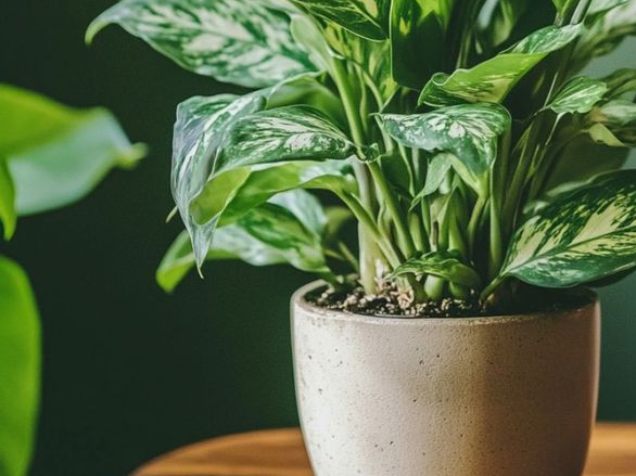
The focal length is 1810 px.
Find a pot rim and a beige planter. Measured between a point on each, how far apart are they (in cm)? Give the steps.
Pot rim: pixel (442, 321), depth ≈ 91.3 cm
Beige planter: pixel (447, 428), depth ≈ 91.5 cm
Gap across the image ≈ 5.5 cm
Depth gap = 91.5 − 91.3 = 0.2 cm
Straight-line distance = √(gap across the image² + depth gap²) = √(5.5² + 0.2²) = 5.5 cm
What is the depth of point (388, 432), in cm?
92.2
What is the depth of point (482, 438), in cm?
91.6
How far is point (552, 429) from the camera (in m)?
0.935
